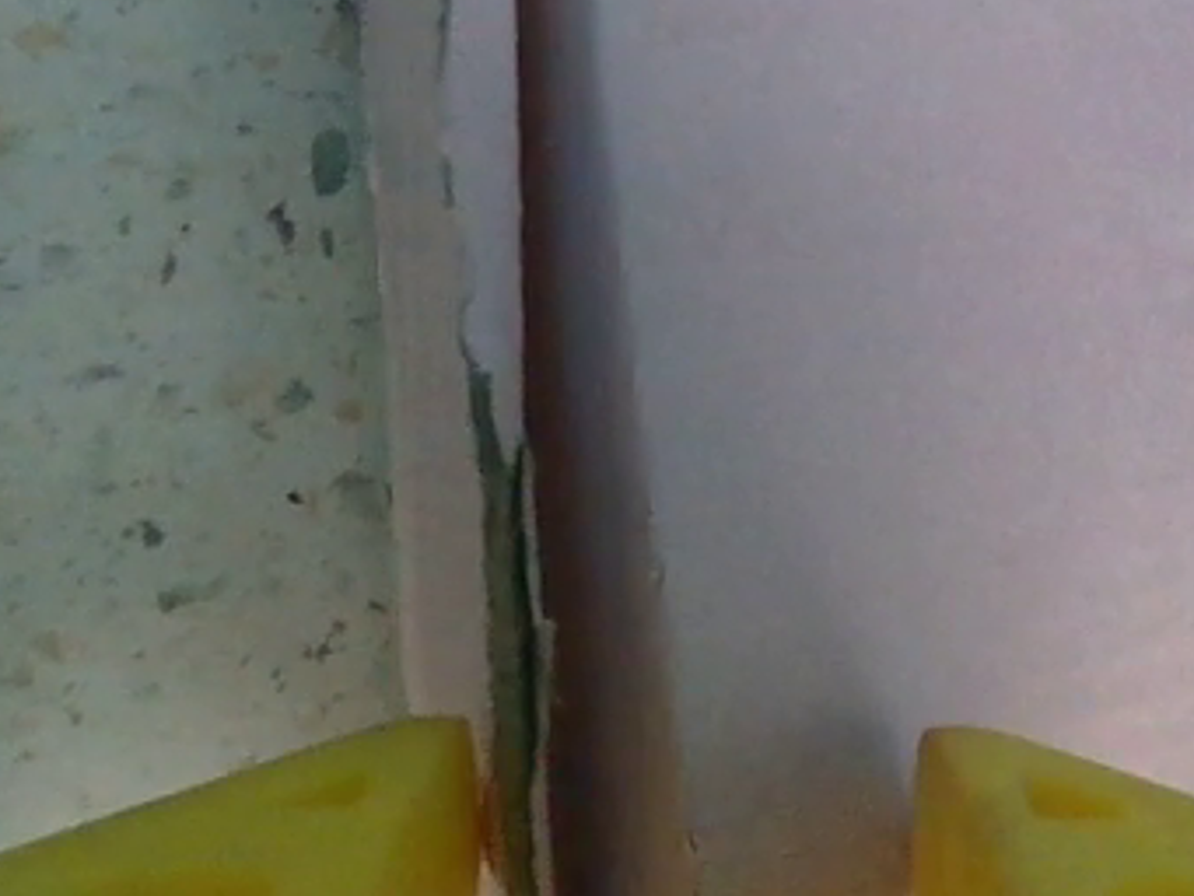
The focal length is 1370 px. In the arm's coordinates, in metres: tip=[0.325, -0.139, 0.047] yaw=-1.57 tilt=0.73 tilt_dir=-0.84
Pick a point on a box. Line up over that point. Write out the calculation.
Box: at (1132, 232)
Spot straight below the gripper: (694, 799)
Gap right in the image ≈ 0.048 m
Gap up in the image ≈ 0.040 m
Image right, in the arm's axes = (cos(yaw), sin(yaw)) = (cos(-1.57), sin(-1.57)) = (0.001, -1.000)
Image up, in the arm's axes = (-sin(yaw), cos(yaw)) = (1.000, 0.001)
Move = gap right · image right + gap up · image up = 0.048 · (0.001, -1.000) + 0.040 · (1.000, 0.001) = (0.040, -0.048) m
Target = tip + move = (0.325, -0.139) + (0.040, -0.048) = (0.365, -0.187) m
Length of the move = √(0.040² + (-0.048)²) = 0.062 m
Lined up before the move (within 0.02 m)? 0.062 ≥ 0.02, so no
